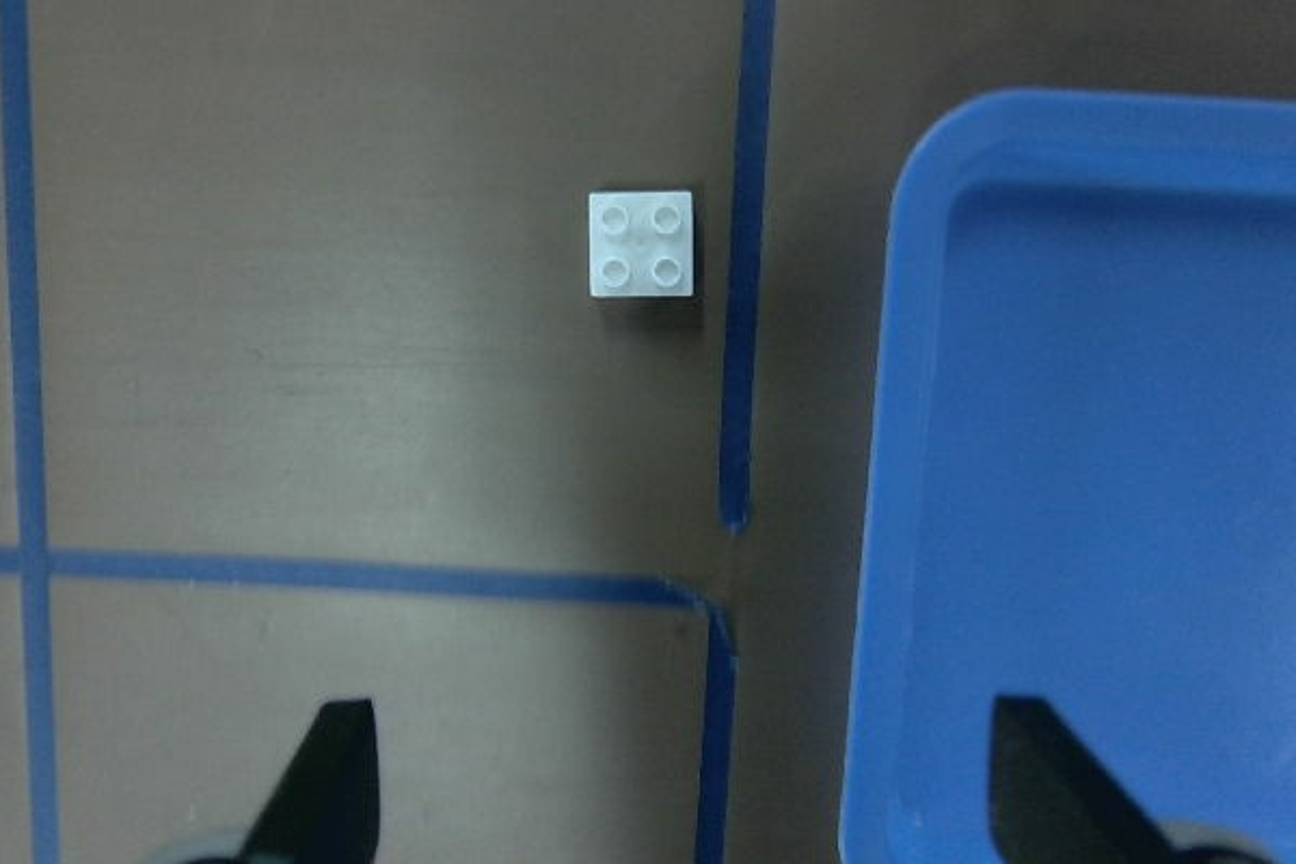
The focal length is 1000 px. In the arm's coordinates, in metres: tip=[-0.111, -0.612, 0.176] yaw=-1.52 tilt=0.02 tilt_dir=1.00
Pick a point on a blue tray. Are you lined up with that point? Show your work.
Blue tray: pixel (1083, 530)
Where the gripper would land: (660, 464)
Gap right in the picture ≈ 0.142 m
Gap up in the picture ≈ -0.024 m
Picture right, in the arm's axes = (cos(yaw), sin(yaw)) = (cos(-1.52), sin(-1.52)) = (0.051, -0.999)
Picture up, in the arm's axes = (-sin(yaw), cos(yaw)) = (0.999, 0.051)
Move = gap right × picture right + gap up × picture up = 0.142 × (0.051, -0.999) + (-0.024) × (0.999, 0.051) = (-0.017, -0.143) m
New position = tip + move = (-0.111, -0.612) + (-0.017, -0.143) = (-0.128, -0.755) m
Length of the move = √((-0.017)² + (-0.143)²) = 0.144 m
Lined up (within 0.02 m)? 0.144 ≥ 0.02, so no
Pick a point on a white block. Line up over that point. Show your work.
White block: pixel (640, 227)
Where the gripper would land: (660, 464)
Gap right in the picture ≈ -0.006 m
Gap up in the picture ≈ 0.080 m
Picture right, in the arm's axes = (cos(yaw), sin(yaw)) = (cos(-1.52), sin(-1.52)) = (0.051, -0.999)
Picture up, in the arm's axes = (-sin(yaw), cos(yaw)) = (0.999, 0.051)
Move = gap right × picture right + gap up × picture up = -0.006 × (0.051, -0.999) + 0.080 × (0.999, 0.051) = (0.080, 0.010) m
New position = tip + move = (-0.111, -0.612) + (0.080, 0.010) = (-0.031, -0.602) m
Length of the move = √(0.080² + 0.010²) = 0.081 m
Lined up to begin with (within 0.02 m)? 0.081 ≥ 0.02, so no
